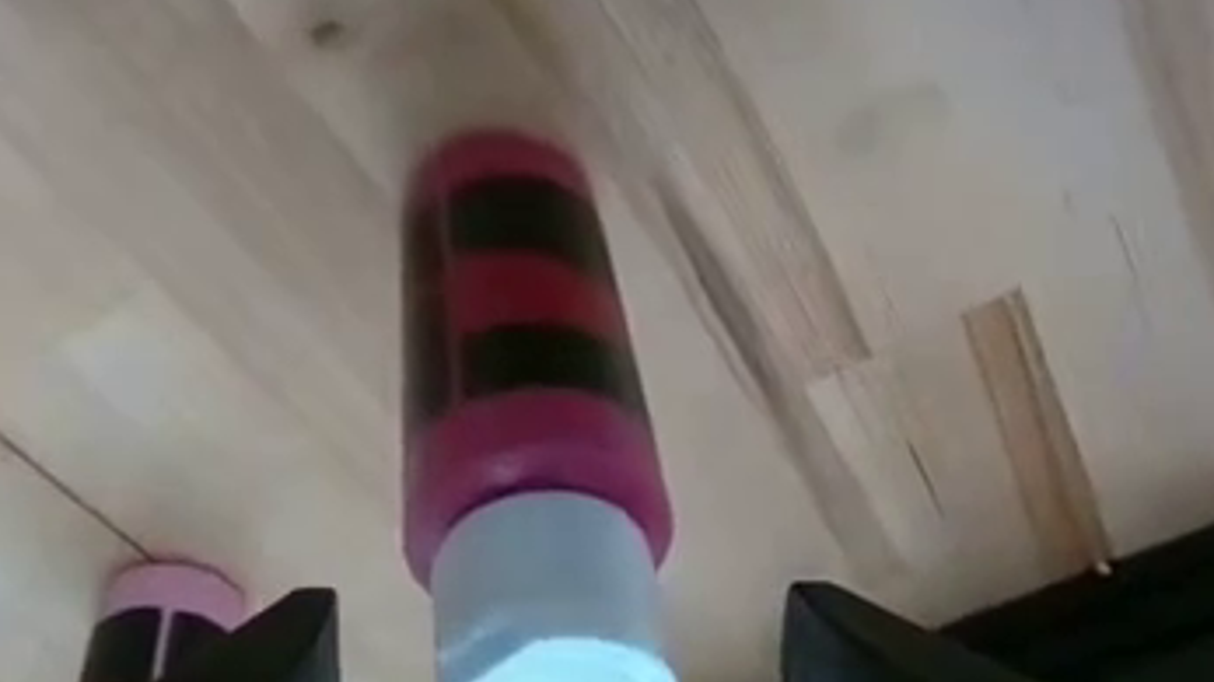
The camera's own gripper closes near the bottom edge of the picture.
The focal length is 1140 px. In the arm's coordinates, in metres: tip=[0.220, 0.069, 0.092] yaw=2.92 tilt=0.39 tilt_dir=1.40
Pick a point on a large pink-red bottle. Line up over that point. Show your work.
Large pink-red bottle: pixel (537, 526)
Going straight down, the gripper lands at: (566, 437)
Offset right in the picture ≈ -0.003 m
Offset up in the picture ≈ -0.005 m
Picture right, in the arm's axes = (cos(yaw), sin(yaw)) = (cos(2.92), sin(2.92)) = (-0.976, 0.220)
Picture up, in the arm's axes = (-sin(yaw), cos(yaw)) = (-0.220, -0.976)
Move = offset right × picture right + offset up × picture up = -0.003 × (-0.976, 0.220) + (-0.005) × (-0.220, -0.976) = (0.004, 0.004) m
Target = tip + move = (0.220, 0.069) + (0.004, 0.004) = (0.224, 0.073) m
Length of the move = √(0.004² + 0.004²) = 0.006 m
Lined up before the move (within 0.02 m)? 0.006 < 0.02, so yes
